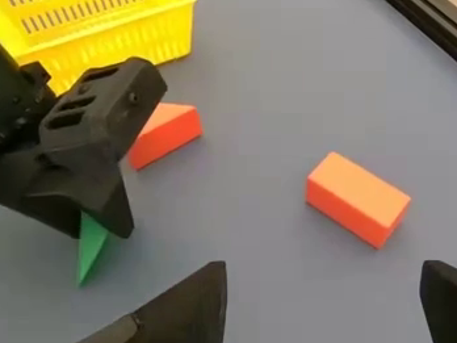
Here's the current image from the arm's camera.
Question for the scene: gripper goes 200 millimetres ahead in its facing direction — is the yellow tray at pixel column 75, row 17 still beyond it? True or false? true
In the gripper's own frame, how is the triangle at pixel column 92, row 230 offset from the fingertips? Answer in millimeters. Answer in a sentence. Move 128 millimetres left, 52 millimetres down and 146 millimetres forward.
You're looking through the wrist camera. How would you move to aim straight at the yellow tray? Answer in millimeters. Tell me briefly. Approximately 197 millimetres left and 80 millimetres up.
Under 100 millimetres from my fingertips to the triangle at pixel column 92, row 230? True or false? false
